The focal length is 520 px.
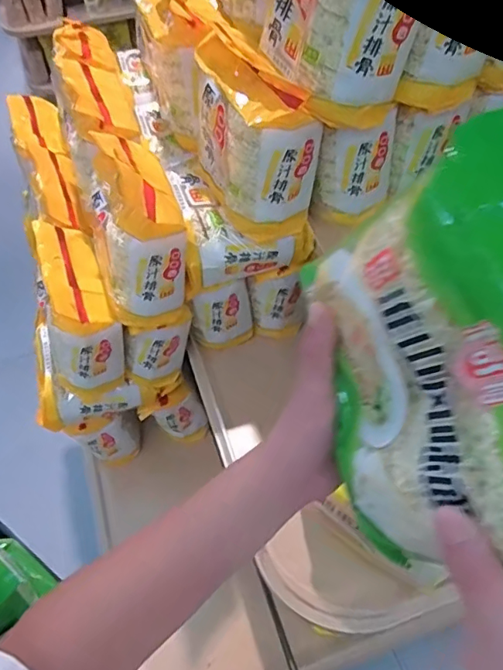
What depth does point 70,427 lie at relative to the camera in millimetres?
892

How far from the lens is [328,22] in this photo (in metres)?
0.485

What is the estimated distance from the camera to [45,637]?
0.375 meters

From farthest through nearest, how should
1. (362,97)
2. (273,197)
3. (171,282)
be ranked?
(171,282) > (273,197) > (362,97)

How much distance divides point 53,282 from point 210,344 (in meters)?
0.265

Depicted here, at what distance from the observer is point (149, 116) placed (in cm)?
81.7

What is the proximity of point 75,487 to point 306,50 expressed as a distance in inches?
89.60

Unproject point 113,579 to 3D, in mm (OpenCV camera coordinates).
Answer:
(-102, 181, 383)

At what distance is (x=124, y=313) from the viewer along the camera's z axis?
28.06 inches

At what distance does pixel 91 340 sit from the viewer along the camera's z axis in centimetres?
70.7

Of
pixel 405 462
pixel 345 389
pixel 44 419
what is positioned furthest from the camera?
pixel 44 419

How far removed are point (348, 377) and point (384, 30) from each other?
13.42 inches

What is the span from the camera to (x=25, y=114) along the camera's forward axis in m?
0.942

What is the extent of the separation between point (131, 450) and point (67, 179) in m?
0.510

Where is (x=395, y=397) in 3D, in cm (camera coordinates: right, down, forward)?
(8.2, 3.5, 29.4)

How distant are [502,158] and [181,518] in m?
0.315

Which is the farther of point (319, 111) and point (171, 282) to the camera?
point (171, 282)

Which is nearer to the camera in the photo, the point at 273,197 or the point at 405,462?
the point at 405,462

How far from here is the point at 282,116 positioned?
528 mm

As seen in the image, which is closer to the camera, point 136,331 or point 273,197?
point 273,197

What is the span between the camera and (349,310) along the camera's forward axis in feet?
1.026

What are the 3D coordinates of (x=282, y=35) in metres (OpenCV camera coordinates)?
(0.034, -0.321, 0.556)

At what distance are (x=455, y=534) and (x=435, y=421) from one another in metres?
0.055
